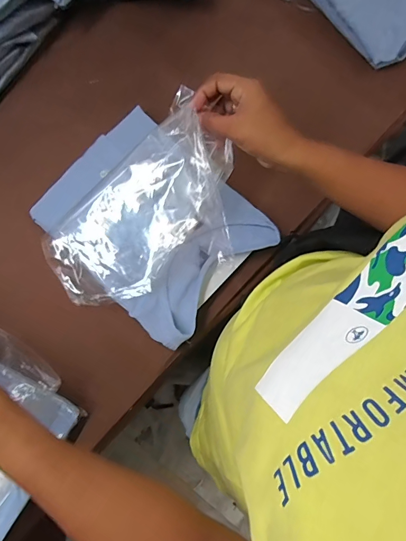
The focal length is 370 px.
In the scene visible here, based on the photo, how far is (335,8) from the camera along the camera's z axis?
1.820 ft

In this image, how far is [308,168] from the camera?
1.279ft

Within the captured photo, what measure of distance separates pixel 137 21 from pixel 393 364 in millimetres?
627

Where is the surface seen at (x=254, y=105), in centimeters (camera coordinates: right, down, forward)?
(5.2, -16.7, 37.9)

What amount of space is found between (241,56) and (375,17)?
19.6 cm

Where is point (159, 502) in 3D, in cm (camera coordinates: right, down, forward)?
(-3.7, 19.7, 31.8)

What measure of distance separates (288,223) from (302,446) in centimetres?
35.4

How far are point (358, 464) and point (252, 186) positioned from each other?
0.393 metres

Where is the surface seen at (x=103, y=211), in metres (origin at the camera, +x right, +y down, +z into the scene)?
(-0.117, -0.069, 0.440)

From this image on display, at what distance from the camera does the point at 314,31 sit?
589 millimetres

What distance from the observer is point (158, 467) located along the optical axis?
129.4 centimetres

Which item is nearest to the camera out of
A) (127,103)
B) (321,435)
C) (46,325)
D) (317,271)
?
(321,435)

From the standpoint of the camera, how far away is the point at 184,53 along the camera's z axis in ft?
1.966

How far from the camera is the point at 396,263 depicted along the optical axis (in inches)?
9.02

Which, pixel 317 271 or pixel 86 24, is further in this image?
pixel 86 24

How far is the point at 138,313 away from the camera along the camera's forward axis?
46.6 centimetres

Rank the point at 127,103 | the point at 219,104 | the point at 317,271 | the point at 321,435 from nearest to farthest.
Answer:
1. the point at 321,435
2. the point at 317,271
3. the point at 219,104
4. the point at 127,103

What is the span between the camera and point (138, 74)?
0.588 metres

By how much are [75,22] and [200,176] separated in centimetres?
36.9

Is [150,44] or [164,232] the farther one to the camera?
[150,44]

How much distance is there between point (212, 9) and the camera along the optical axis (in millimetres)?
589

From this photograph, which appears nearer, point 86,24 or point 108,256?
point 108,256

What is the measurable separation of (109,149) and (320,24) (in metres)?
0.393
